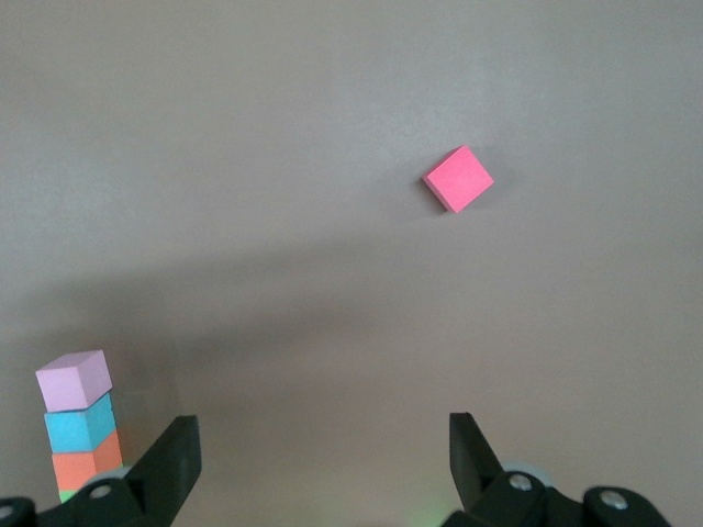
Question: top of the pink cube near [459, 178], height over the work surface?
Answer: Approx. 60 millimeters.

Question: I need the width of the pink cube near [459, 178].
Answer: Approx. 64 millimeters.

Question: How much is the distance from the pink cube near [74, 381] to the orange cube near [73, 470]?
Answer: Approx. 136 millimeters.

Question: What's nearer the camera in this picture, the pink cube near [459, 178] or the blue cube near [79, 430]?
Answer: The pink cube.

